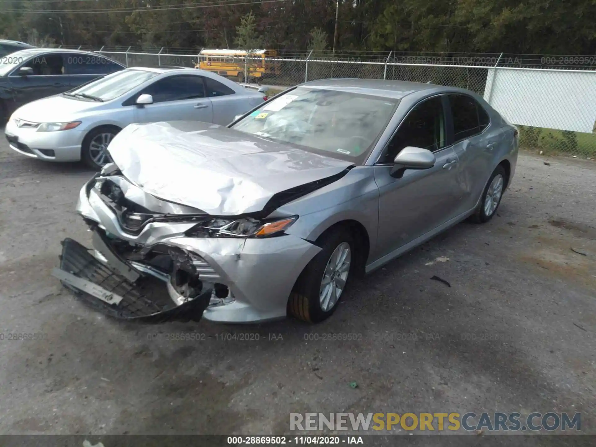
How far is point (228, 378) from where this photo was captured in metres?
2.86

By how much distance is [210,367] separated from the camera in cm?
294

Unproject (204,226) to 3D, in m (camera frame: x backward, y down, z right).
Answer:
(-2.85, 0.02, -0.58)

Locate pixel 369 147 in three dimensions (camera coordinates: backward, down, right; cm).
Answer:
(-370, -60, 57)

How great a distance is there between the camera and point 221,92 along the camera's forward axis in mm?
8117

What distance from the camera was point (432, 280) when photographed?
14.1 ft

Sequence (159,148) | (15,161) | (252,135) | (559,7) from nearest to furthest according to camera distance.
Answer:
(159,148) < (252,135) < (15,161) < (559,7)

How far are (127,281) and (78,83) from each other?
810 cm

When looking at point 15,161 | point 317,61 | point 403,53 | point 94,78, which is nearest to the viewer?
point 15,161

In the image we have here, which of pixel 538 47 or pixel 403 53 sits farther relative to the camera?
pixel 403 53

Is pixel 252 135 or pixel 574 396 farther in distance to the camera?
pixel 252 135

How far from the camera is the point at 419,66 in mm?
14758

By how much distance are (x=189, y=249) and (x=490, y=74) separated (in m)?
12.1

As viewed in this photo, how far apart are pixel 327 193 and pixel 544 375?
189cm

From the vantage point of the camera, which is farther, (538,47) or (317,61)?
(538,47)

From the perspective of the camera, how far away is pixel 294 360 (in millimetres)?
3061

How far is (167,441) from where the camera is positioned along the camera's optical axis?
7.88ft

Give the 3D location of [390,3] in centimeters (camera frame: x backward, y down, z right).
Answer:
(-3625, -1719, 719)

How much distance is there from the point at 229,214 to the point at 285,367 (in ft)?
3.46

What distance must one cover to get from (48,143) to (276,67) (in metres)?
13.2

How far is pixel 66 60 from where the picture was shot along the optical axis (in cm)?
975

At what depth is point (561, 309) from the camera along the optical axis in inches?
156

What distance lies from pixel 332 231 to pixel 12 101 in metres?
8.95
